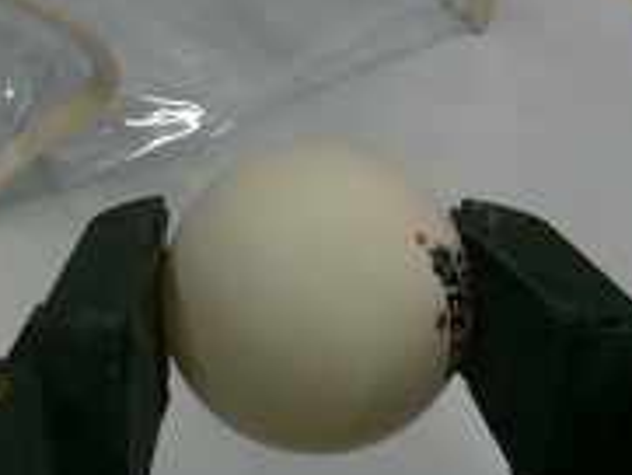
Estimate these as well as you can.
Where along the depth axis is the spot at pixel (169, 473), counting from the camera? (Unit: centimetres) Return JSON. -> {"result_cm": 21.7}
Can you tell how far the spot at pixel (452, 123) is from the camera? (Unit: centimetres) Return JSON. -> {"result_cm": 31.7}
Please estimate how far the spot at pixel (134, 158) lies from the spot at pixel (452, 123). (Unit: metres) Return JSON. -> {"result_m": 0.131}
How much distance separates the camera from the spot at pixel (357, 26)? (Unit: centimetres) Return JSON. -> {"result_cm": 33.7}
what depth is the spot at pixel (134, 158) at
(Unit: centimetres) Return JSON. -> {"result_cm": 27.2}
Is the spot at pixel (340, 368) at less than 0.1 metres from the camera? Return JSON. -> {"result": true}
